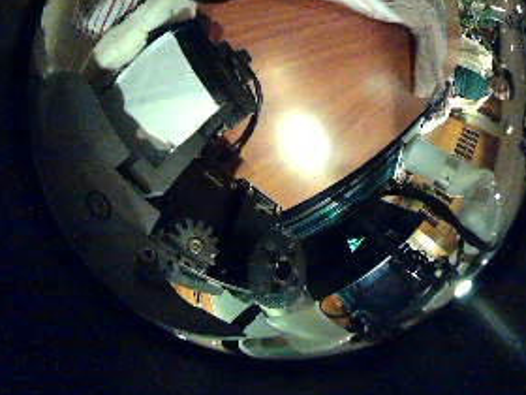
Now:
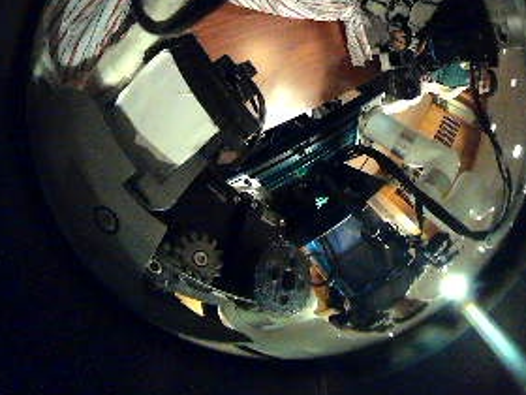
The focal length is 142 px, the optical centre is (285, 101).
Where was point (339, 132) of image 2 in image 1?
[378, 171]
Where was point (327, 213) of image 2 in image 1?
[361, 258]
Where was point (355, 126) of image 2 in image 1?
[395, 161]
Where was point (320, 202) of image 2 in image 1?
[353, 244]
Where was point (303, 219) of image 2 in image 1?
[333, 263]
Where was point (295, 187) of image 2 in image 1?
[328, 231]
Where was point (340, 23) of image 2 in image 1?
[407, 43]
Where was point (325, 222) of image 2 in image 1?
[358, 268]
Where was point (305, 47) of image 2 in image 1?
[376, 78]
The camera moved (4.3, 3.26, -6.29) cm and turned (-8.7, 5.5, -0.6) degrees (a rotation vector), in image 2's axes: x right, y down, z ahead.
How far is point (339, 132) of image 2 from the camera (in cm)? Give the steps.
In image 1: (378, 171)
Lens distortion: too large to triangulate
Depth ≈ 37.9 cm
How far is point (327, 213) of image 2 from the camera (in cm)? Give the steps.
In image 1: (361, 258)
Lens distortion: too large to triangulate
Depth ≈ 32.9 cm
